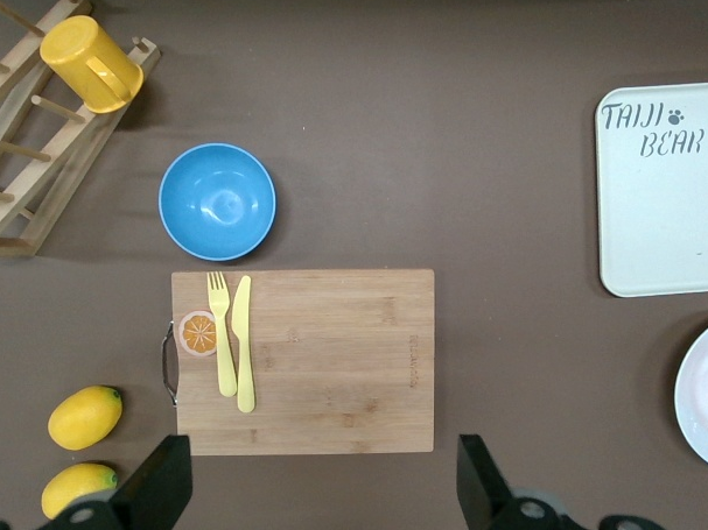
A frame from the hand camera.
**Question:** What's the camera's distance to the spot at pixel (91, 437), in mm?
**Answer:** Estimated at 538 millimetres.

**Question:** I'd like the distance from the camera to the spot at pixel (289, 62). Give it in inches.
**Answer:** Around 22.4 inches.

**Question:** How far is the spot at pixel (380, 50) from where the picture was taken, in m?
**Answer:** 0.571 metres from the camera.

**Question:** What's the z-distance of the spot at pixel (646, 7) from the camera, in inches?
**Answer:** Around 22.6 inches.

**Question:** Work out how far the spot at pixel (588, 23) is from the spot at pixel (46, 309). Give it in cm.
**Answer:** About 78.2 centimetres apart.

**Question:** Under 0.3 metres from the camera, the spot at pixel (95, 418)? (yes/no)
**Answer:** no

